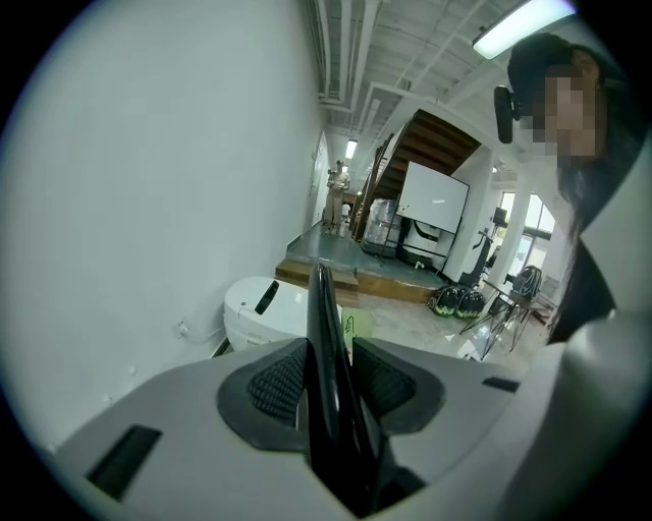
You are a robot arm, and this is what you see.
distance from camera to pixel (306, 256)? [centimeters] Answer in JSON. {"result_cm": 213.9}
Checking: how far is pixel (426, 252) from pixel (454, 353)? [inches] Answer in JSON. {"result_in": 77.9}
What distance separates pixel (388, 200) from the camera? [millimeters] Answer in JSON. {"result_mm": 2727}
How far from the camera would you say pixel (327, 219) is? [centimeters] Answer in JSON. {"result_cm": 396.5}
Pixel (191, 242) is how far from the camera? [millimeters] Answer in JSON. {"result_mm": 544}
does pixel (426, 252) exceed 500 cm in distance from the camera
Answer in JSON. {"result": false}
